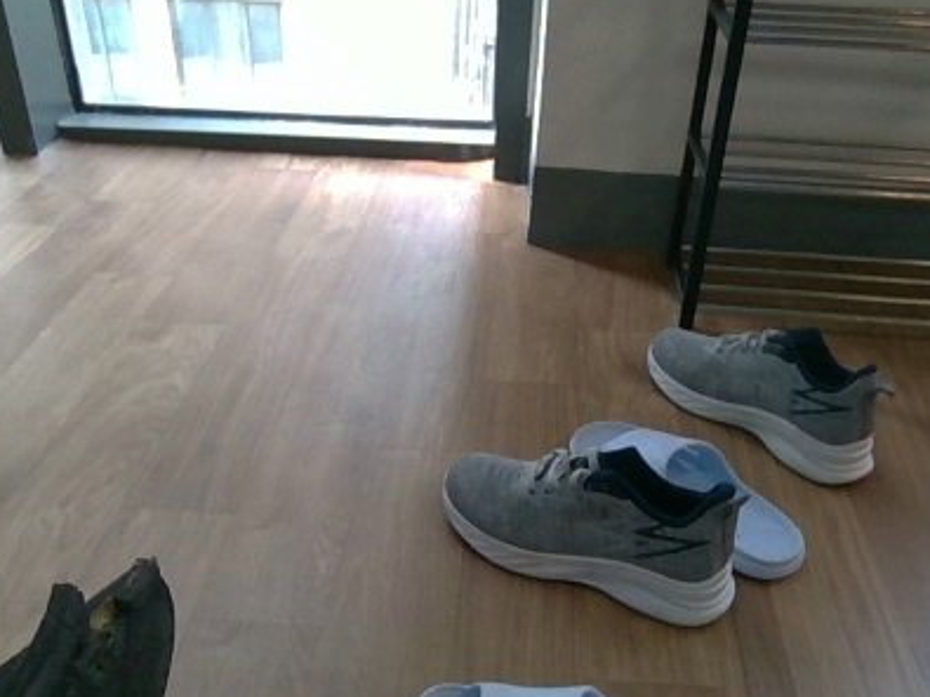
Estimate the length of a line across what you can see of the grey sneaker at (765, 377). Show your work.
Real size ≈ 23.0 cm
Opposite edges: (675, 327), (872, 437)
Size in the image = √((872 − 675)² + (437 − 327)²) = 226 px
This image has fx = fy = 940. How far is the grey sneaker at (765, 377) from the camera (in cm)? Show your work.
Distance from the camera = focal length × real size / size in the image = 940 × 23.0 / 226 = 95.7 cm
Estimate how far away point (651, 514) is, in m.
0.73
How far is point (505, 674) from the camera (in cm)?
70.4
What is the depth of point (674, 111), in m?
1.17
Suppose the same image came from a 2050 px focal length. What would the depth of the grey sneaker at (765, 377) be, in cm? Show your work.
Distance from the camera = focal length × real size / size in the image = 2050 × 23.0 / 226 = 208.6 cm
